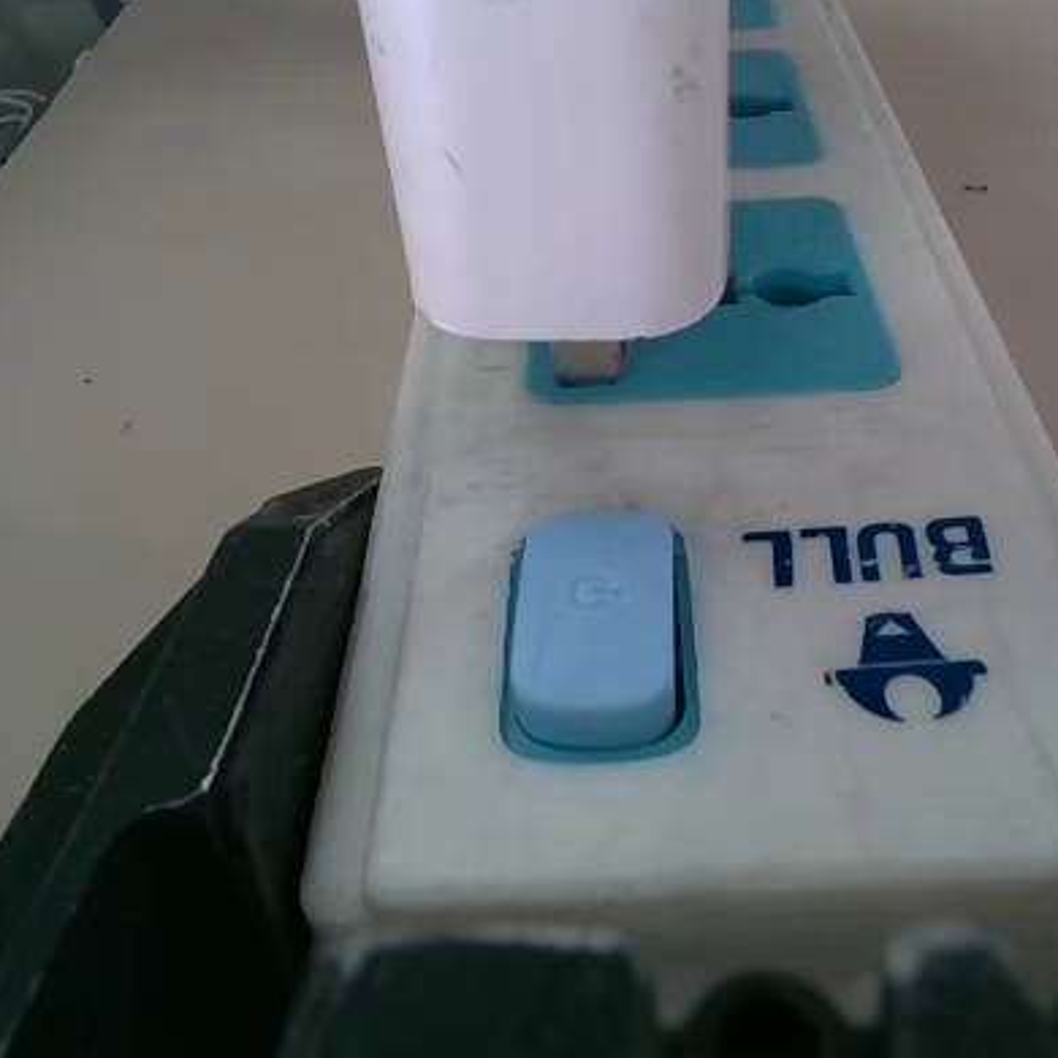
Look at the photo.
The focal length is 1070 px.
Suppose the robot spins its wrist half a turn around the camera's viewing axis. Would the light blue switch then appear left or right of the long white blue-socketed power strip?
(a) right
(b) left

a

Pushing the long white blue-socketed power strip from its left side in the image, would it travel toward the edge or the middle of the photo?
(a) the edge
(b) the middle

a

